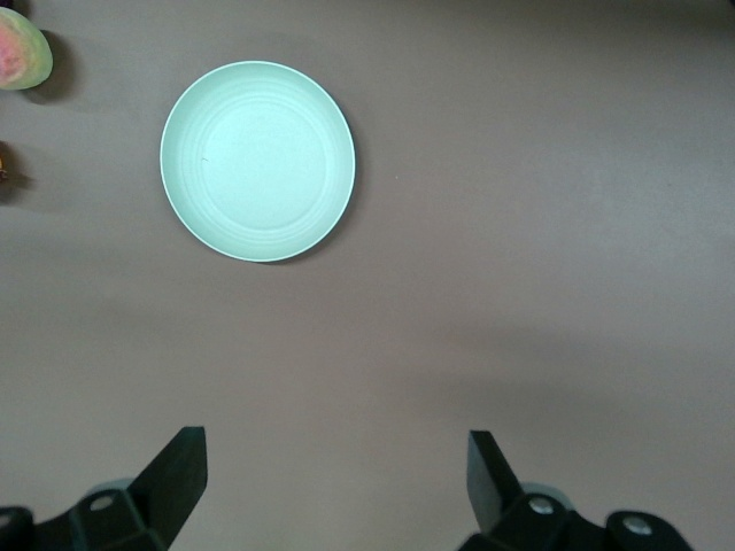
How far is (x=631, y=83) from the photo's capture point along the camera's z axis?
0.518 m

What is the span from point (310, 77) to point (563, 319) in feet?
1.413

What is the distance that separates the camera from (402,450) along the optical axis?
1.943 feet

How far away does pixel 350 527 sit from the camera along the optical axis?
0.612 m

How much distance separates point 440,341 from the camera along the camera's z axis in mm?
569

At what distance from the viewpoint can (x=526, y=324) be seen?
0.564 metres

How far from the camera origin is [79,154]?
540 mm

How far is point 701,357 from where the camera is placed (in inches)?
22.22

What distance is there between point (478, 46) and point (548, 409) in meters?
0.460

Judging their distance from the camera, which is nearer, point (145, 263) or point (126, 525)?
point (126, 525)

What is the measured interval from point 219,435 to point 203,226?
0.280 metres

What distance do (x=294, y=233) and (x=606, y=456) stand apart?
50.3 cm

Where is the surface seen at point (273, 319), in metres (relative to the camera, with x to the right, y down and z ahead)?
(-0.123, 0.054, 0.568)

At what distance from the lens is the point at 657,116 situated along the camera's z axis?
1.717 feet

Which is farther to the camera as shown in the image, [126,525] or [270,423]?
[270,423]

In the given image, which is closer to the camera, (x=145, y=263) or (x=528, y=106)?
(x=528, y=106)

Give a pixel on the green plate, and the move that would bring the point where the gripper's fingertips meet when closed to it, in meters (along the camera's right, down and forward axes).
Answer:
(257, 161), offset (-0.125, -0.200, 0.371)

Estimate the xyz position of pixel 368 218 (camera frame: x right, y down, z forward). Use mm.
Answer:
(-3, -72, 547)
